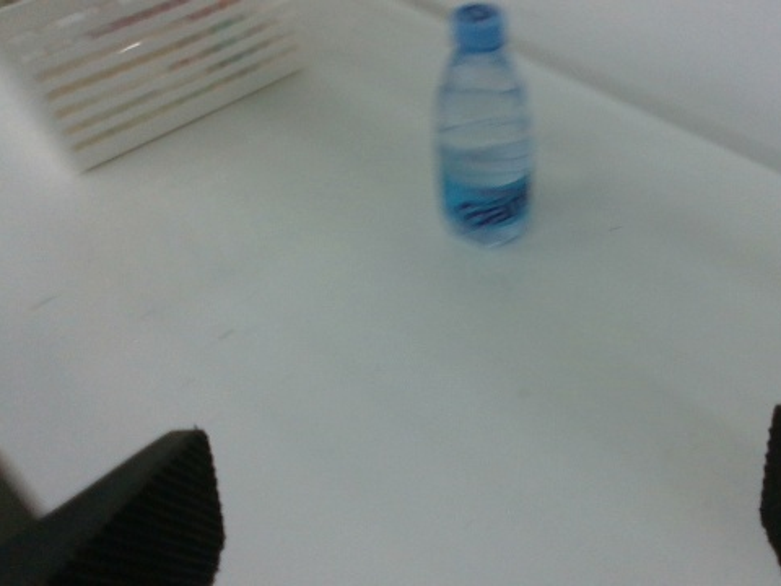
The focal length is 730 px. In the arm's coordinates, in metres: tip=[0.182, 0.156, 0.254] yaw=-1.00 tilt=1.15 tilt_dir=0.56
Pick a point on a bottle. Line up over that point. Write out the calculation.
Bottle: pixel (485, 137)
Where the gripper would land: below the picture
Offset right in the picture ≈ 0.008 m
Offset up in the picture ≈ 0.341 m
Picture right, in the arm's axes = (cos(yaw), sin(yaw)) = (cos(-1.00), sin(-1.00)) = (0.540, -0.841)
Picture up, in the arm's axes = (-sin(yaw), cos(yaw)) = (0.841, 0.540)
Move = offset right * picture right + offset up * picture up = 0.008 * (0.540, -0.841) + 0.341 * (0.841, 0.540) = (0.291, 0.177) m
New position = tip + move = (0.182, 0.156) + (0.291, 0.177) = (0.473, 0.333) m
Distance to move = sqrt(0.291^2 + 0.177^2) = 0.341 m
Already lined up (within 0.02 m)? 0.341 >= 0.02, so no
